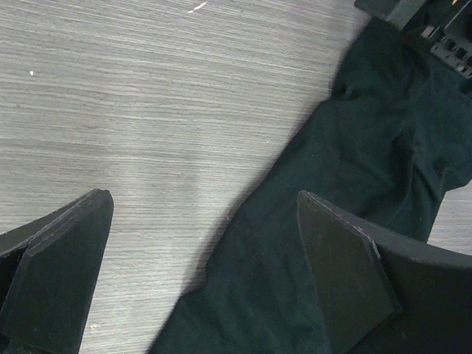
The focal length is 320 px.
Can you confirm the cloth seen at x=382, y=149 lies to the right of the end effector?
yes
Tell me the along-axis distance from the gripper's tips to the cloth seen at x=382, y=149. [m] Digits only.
0.143
